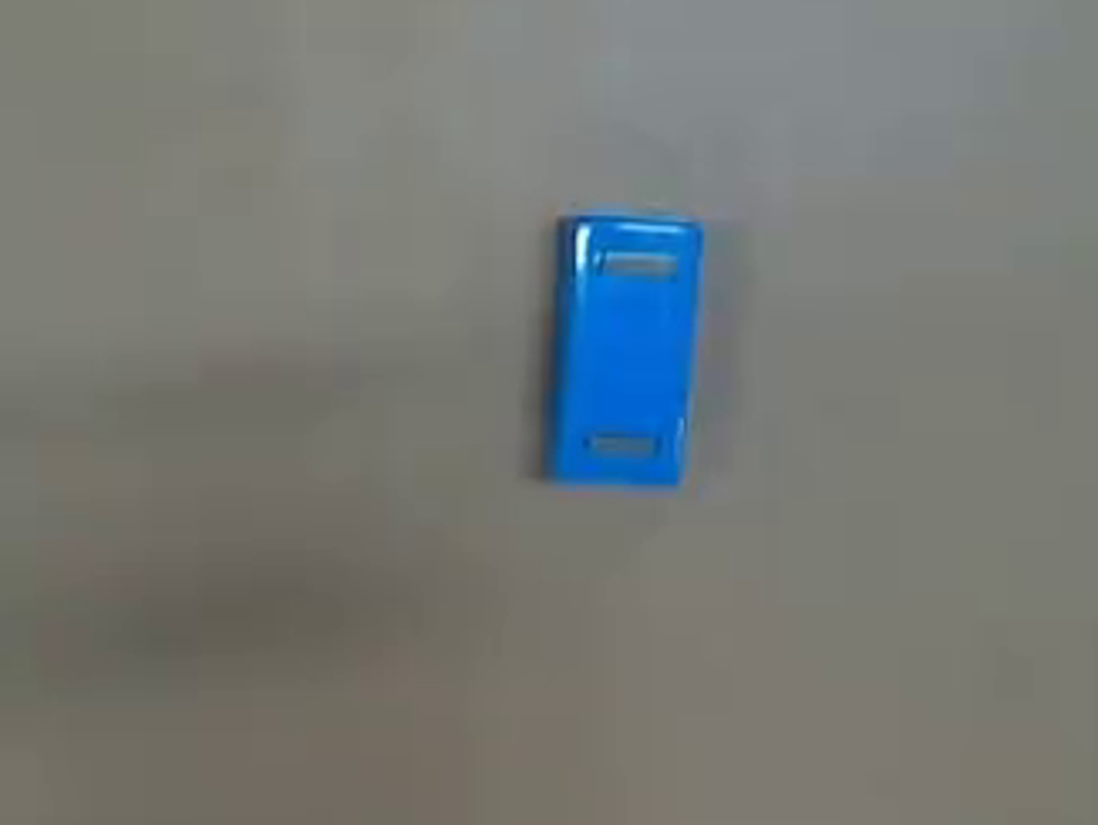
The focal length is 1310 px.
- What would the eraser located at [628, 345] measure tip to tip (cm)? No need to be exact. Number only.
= 11
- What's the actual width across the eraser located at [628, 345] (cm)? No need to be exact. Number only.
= 6
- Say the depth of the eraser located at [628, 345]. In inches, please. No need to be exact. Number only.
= 20
